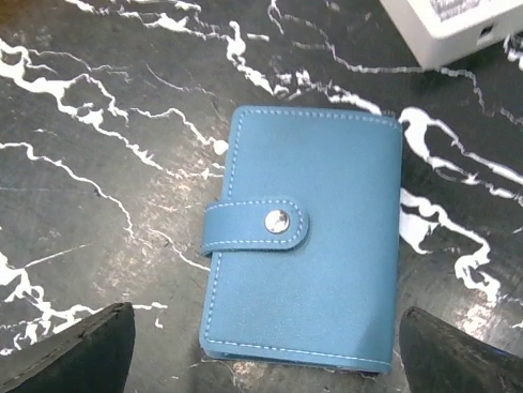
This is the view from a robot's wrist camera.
Direction to move the gripper sideways, away from the white box @ (446,27): left.
The blue card holder @ (302,220) is, relative to the gripper in this image, on the right.
The vertical direction in the picture that takes the blue card holder @ (302,220) to the white box @ (446,27) is up.
